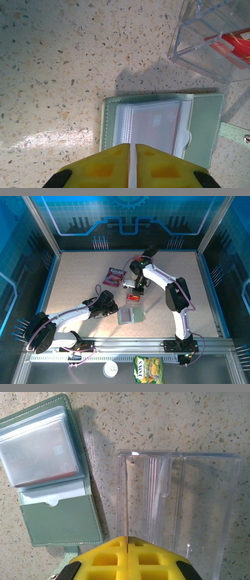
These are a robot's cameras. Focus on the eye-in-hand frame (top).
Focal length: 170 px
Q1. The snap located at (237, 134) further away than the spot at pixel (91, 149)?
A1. yes

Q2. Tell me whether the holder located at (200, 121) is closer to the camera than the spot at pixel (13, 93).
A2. no

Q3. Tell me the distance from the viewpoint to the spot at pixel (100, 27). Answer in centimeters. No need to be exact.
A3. About 12 cm.

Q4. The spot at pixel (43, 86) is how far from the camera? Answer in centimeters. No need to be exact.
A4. Approximately 11 cm.

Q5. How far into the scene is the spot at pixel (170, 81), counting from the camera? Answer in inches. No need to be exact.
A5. That's 7 in.

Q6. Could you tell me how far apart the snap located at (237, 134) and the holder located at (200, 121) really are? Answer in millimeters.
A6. roughly 63 mm

